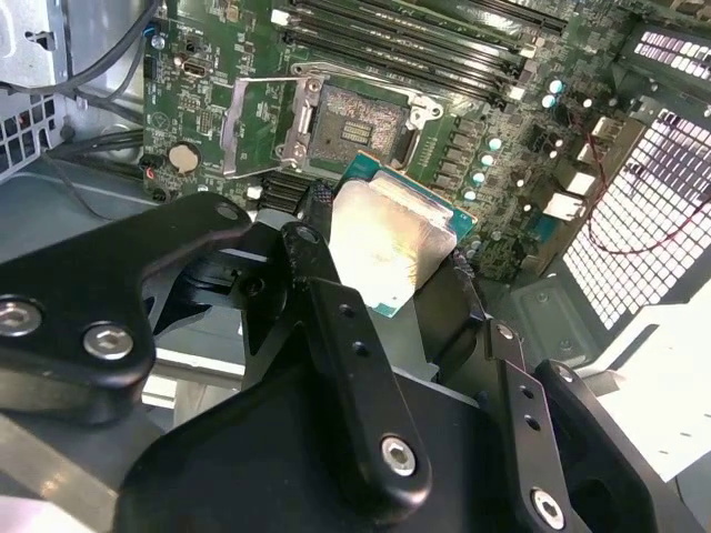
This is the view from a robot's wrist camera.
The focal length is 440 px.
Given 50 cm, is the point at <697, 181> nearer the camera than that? Yes.
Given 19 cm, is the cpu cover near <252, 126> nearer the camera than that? No.
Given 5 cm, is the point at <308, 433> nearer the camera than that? No.
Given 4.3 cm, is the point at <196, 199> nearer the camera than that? No.
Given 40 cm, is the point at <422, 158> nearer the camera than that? Yes.
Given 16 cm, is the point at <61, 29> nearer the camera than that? No.
